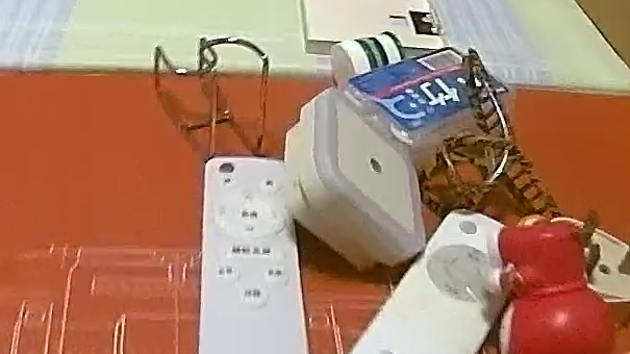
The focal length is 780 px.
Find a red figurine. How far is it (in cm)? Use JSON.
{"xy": [551, 312], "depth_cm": 27.2}
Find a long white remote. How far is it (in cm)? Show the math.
Pixel: (251, 292)
Edge pixels: (200, 290), (301, 290)
Apparent size = 301 − 200 = 101 px
True size ≈ 3.8 cm
Distance from the camera = focal length × true size ÷ apparent size = 780 × 3.8 ÷ 101 = 29.3 cm
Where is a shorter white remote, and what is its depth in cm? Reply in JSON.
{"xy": [421, 333], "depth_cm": 29.3}
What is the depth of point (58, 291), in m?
0.307
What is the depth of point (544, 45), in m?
0.484
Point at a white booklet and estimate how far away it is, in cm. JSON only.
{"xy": [369, 10], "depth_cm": 48.5}
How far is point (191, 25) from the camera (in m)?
0.453
